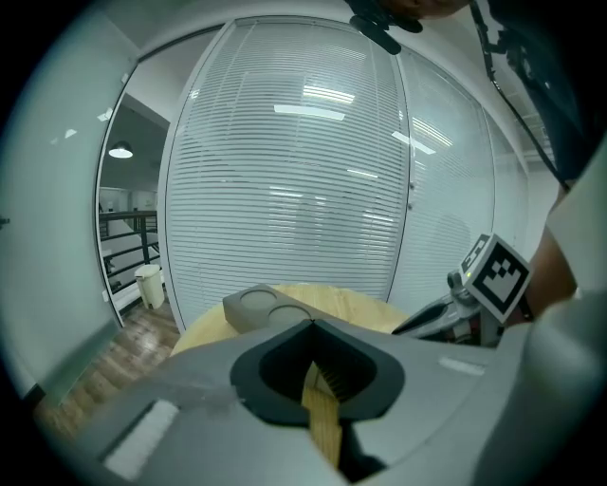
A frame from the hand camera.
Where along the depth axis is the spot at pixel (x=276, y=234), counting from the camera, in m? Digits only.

0.563

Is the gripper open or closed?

Closed, or nearly so

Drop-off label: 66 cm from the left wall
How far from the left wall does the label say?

The label says 66 cm.

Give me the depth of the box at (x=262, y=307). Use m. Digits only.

0.277

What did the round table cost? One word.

Unknown

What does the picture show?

A fisheye view over a gripper shows a light wooden table with a grey object on it, in front of a glass wall with white blinds, with part of a person at the right.

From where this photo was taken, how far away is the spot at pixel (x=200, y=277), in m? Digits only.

0.552

